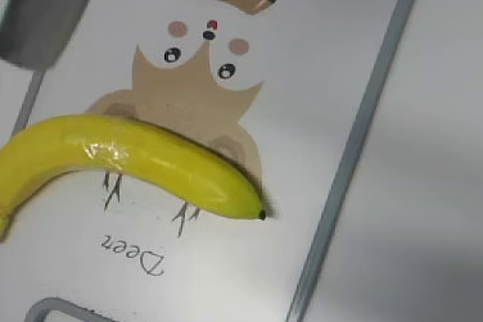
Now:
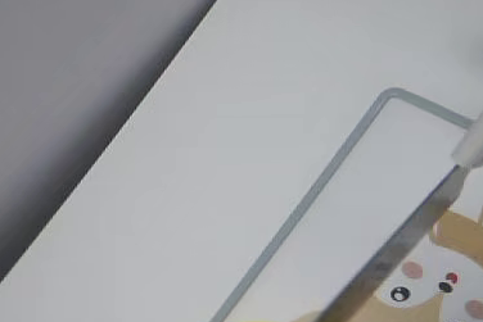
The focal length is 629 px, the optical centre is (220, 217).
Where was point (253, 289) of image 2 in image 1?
[42, 94]
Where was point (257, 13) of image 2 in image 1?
out of view
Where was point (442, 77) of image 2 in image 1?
out of view
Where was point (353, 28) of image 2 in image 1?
out of view
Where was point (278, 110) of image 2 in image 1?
out of view
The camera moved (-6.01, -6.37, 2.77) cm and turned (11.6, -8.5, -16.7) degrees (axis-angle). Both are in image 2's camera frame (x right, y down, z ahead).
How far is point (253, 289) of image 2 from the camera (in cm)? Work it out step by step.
Same point in image 1: (42, 94)
Lens distortion: small
Corrected for the turn = (42, 94) rotated by (-11.6, 8.5, 16.7) degrees = (164, 193)
Shift in y = 193 - 289 = -96 px
Pixels from centre = 193 - 217 = -24 px
Depth = (focal length · move down - pixels from centre · move ahead) / shift = (629 · (-6.37) - (-24) · 2.77) / (-96) = (-4006.73 - (-66.48)) / (-96) = -3940.25 / (-96) = 41.0 cm
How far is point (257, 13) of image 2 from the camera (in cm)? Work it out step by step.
Same point in image 1: out of view, so can't triangulate
Estimated depth ≈ 48.8 cm
